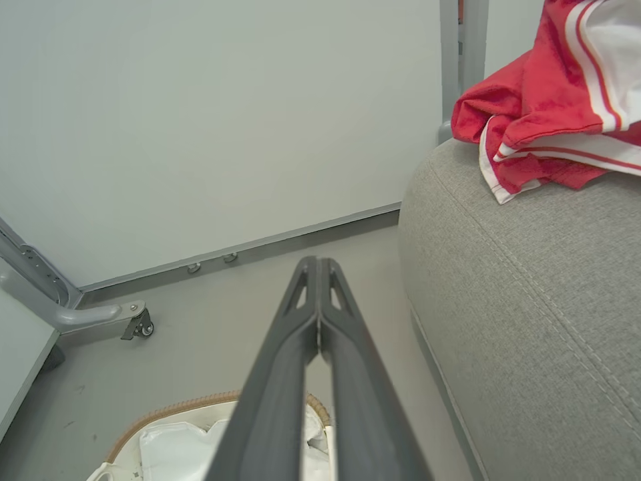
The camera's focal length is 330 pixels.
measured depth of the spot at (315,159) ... 0.67 m
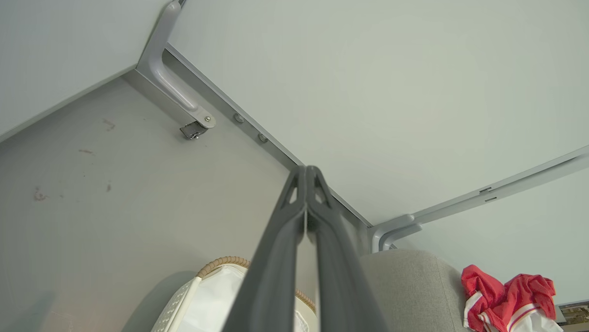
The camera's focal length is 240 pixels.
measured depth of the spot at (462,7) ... 0.44 m
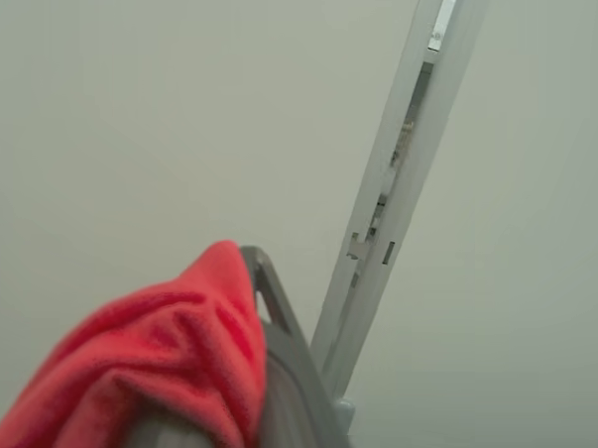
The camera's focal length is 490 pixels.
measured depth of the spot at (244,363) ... 0.08 m
